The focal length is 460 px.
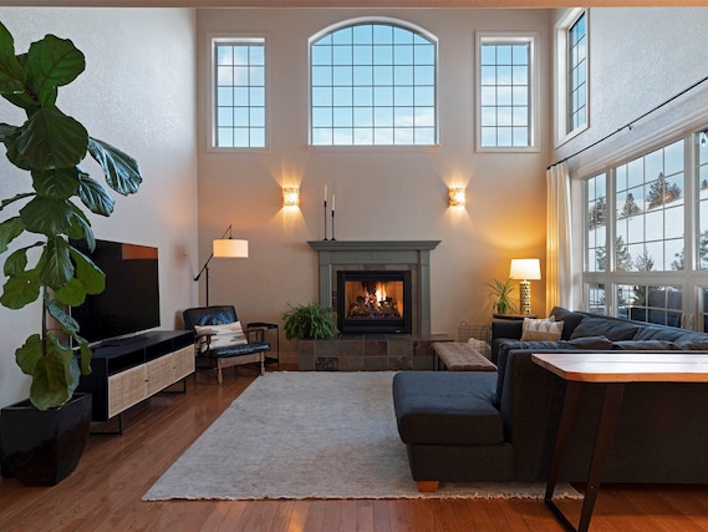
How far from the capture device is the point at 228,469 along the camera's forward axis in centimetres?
277

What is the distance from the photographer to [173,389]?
4.80 metres

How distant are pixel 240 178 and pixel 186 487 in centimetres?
452

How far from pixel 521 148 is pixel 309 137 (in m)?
2.93

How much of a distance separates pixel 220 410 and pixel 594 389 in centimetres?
297

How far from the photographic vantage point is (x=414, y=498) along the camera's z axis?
237 centimetres

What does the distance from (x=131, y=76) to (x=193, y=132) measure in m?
1.67

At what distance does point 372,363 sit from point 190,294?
2.54 m

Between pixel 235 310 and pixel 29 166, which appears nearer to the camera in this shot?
pixel 29 166

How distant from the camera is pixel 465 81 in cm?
624

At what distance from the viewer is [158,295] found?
4.71 m

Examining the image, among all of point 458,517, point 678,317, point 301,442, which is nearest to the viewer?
point 458,517

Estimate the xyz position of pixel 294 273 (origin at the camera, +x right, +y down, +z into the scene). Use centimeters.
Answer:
(-81, 10, 628)

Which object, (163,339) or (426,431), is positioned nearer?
(426,431)

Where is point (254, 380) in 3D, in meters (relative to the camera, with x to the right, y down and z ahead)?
(-1.08, 1.25, 5.02)

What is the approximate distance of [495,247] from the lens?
626cm

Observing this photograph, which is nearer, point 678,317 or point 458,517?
point 458,517

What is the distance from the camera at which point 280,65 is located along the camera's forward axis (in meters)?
6.27

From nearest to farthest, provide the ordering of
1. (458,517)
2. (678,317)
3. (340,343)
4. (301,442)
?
(458,517), (301,442), (678,317), (340,343)

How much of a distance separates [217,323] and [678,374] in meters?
4.74

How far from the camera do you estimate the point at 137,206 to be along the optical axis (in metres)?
4.58

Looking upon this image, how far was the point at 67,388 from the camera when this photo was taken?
8.33ft

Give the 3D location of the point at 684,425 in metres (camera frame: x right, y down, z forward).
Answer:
(1.71, 0.82, 2.32)
